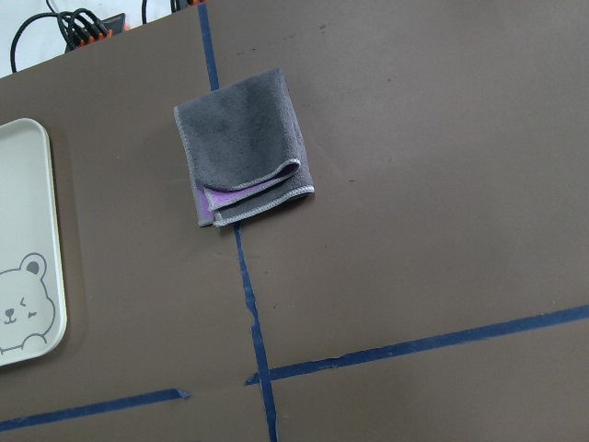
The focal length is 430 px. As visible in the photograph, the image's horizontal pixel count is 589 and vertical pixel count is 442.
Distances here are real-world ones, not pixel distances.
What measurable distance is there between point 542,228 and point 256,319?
0.260m

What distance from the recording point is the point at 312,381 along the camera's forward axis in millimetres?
373

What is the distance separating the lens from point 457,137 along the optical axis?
0.384 metres

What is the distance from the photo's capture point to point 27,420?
42.8cm

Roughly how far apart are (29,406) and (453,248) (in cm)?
44.3

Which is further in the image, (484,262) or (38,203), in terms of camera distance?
(38,203)

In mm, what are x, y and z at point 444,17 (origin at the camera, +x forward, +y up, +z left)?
(408, 195, -143)

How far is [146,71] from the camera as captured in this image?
47.4cm

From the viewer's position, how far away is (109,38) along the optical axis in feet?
1.620

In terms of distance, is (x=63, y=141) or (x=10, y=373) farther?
(x=63, y=141)

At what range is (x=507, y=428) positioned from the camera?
13.11 inches

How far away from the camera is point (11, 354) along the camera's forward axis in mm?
443

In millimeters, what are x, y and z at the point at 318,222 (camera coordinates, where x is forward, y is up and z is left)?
(399, -3, -22)

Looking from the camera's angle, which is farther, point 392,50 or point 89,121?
point 89,121

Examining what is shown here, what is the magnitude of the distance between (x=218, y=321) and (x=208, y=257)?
0.063m

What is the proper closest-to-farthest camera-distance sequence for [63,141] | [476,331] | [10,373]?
[476,331] < [10,373] < [63,141]

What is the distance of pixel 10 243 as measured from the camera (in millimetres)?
470

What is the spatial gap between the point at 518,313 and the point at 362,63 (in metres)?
0.268

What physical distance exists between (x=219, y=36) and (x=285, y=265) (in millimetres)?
260

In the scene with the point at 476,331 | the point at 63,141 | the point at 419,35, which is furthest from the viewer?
the point at 63,141

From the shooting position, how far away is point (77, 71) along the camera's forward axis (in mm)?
496

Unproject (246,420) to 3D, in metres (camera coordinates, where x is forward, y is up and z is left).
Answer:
(0.379, -0.179, 0.044)

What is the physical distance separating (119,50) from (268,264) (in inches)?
12.12
